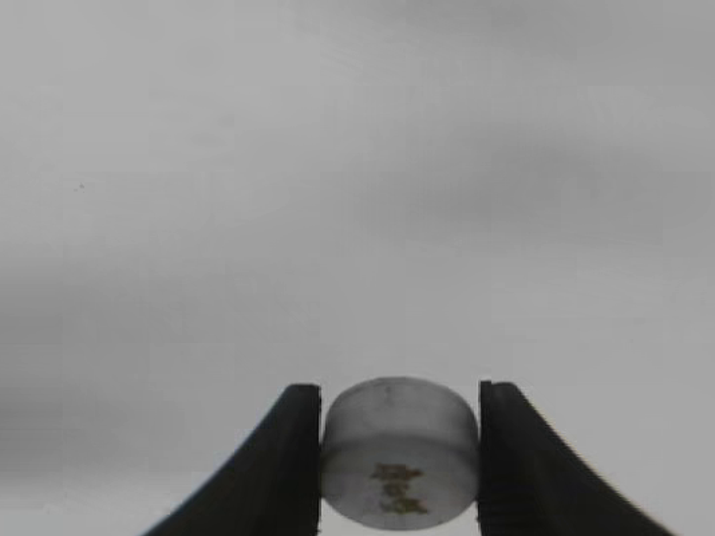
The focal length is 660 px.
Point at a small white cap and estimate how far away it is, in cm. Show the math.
Pixel: (401, 453)
Edges: (400, 377), (400, 531)
Size in the image = 531 − 377 = 154 px
Physical size ≈ 2.7 cm
Distance = focal length × physical size ÷ size in the image = 660 × 2.7 ÷ 154 = 11.6 cm
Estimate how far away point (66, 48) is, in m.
0.240
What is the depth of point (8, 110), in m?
0.246
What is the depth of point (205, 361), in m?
0.311
